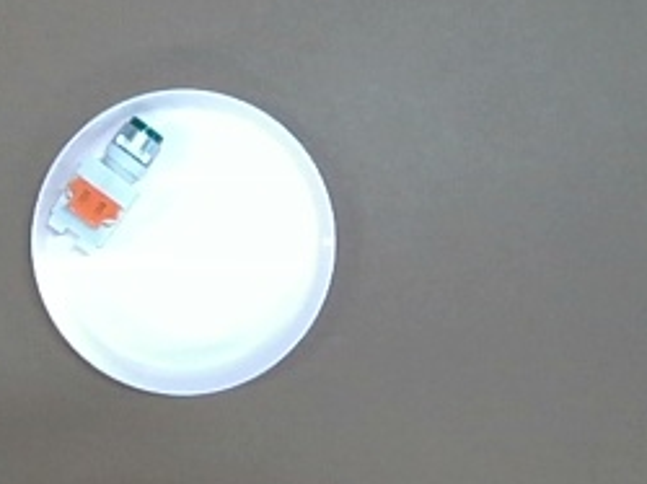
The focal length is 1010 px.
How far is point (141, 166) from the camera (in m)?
0.60
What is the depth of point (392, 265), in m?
0.63
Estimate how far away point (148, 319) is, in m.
0.63
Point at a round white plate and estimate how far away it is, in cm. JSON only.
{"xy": [205, 283], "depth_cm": 62.7}
